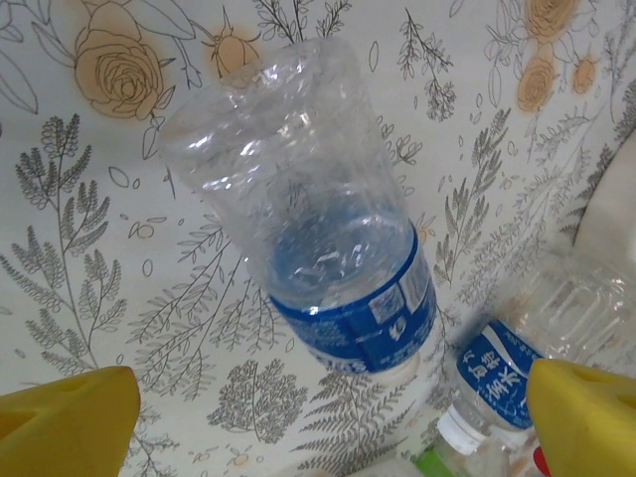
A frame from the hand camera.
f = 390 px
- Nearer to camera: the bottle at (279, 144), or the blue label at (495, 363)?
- The bottle.
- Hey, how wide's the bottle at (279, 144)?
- 8.7 cm.
